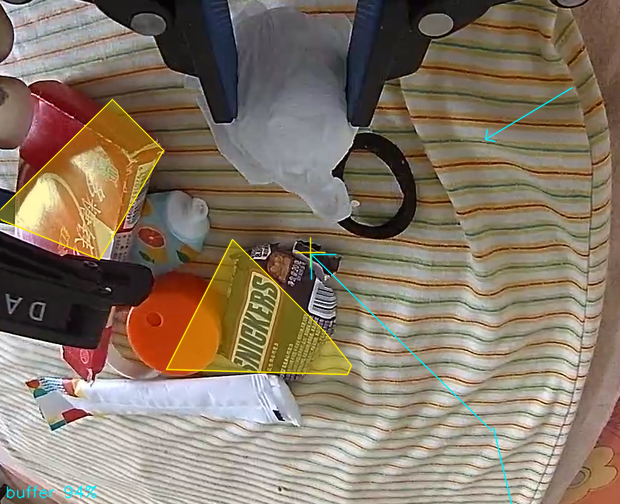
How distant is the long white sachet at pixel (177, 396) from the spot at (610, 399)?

23.5 cm

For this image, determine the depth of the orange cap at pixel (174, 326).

19.7 cm

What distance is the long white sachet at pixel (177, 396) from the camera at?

23.0 cm

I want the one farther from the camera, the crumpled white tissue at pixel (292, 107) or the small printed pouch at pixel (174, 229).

The small printed pouch

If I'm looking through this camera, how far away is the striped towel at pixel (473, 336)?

19.3 cm

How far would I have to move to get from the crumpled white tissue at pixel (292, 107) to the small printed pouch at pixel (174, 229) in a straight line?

9.6 cm

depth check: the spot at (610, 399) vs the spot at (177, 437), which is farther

The spot at (177, 437)

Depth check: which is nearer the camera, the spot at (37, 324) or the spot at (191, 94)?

The spot at (37, 324)

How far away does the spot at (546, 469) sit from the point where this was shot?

22.5 cm

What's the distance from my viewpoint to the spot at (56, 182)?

17.7 cm

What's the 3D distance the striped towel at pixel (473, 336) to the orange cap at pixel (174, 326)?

13.4 cm

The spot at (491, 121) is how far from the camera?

14.7 cm

